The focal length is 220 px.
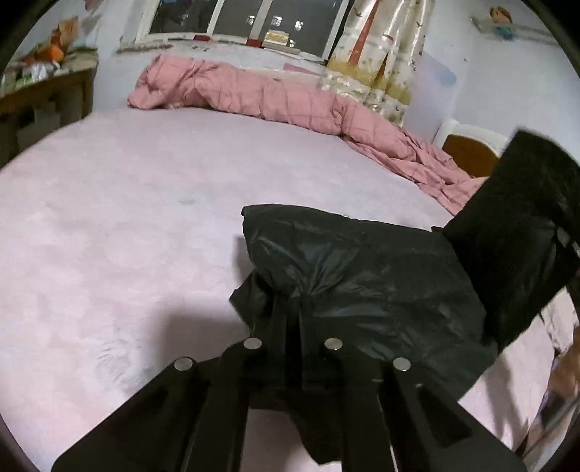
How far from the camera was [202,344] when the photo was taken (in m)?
0.148

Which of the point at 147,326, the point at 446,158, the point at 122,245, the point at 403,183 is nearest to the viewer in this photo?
the point at 147,326

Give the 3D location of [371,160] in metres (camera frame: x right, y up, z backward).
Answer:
(0.320, 0.316, -0.783)

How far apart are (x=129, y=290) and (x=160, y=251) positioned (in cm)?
5.6

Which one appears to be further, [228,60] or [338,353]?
[228,60]

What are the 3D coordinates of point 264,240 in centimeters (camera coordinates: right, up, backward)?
(-1.5, 0.1, -14.2)

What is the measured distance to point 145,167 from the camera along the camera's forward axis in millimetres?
307

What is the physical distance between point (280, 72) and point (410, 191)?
2.937 ft

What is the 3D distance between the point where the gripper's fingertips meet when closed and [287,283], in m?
0.011

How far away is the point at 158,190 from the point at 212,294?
187 mm

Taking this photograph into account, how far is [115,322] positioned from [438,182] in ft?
3.249

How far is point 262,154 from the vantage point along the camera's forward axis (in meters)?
0.484

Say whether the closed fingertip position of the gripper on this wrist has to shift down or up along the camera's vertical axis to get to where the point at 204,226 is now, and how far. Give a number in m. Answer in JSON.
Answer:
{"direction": "up", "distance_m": 0.054}

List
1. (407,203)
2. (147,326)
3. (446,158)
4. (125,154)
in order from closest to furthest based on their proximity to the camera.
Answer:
(147,326) < (125,154) < (407,203) < (446,158)

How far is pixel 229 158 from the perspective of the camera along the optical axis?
417 millimetres

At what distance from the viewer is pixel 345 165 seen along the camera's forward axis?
60.9 centimetres

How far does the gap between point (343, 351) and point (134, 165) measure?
0.403 metres

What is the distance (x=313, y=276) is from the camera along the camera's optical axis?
0.454ft

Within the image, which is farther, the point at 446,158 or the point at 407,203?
the point at 446,158

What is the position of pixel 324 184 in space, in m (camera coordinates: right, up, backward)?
(0.076, 0.119, -0.450)

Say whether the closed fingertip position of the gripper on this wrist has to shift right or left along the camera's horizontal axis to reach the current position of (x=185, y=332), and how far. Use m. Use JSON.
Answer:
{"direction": "left", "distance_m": 0.080}

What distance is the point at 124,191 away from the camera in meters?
0.245

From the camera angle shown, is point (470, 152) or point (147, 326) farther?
point (470, 152)

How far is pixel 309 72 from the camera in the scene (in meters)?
0.956

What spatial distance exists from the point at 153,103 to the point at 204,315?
2.765ft

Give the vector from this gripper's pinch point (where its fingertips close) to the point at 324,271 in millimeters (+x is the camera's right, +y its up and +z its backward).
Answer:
(24, 16, -12)

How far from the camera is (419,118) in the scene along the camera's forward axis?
3.835ft
